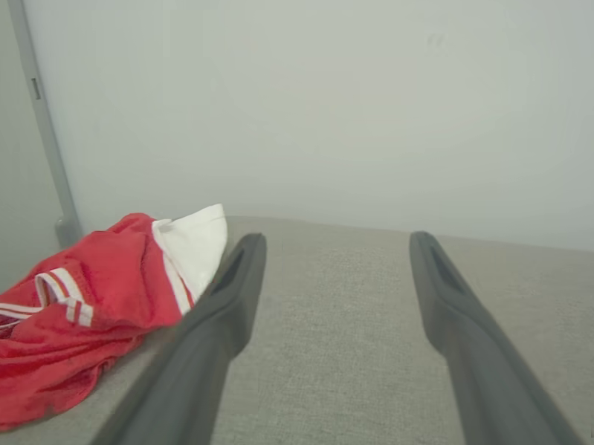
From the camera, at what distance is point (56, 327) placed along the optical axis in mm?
298

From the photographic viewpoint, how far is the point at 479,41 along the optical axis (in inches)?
20.66

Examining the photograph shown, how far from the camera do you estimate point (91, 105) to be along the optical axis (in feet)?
2.471

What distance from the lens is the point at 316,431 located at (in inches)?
9.32

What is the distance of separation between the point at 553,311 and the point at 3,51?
3.017 ft

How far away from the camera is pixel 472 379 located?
0.200 ft

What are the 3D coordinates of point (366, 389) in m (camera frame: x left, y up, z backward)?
(-0.050, -0.121, -0.260)

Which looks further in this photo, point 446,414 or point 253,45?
point 253,45

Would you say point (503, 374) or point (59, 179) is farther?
point (59, 179)

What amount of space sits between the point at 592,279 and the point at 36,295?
1.828 feet

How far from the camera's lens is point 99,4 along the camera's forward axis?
66.9 cm

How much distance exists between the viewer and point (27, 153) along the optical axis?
0.750 meters

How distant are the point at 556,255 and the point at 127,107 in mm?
769

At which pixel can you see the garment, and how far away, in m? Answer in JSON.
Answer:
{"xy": [70, 319], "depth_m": 0.281}

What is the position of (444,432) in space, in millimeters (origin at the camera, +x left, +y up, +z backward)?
(-95, -138, -226)

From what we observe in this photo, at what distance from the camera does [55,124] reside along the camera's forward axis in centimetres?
79.3

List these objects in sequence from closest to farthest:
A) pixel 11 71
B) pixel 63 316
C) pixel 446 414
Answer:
pixel 446 414 < pixel 63 316 < pixel 11 71

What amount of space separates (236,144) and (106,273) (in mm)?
427
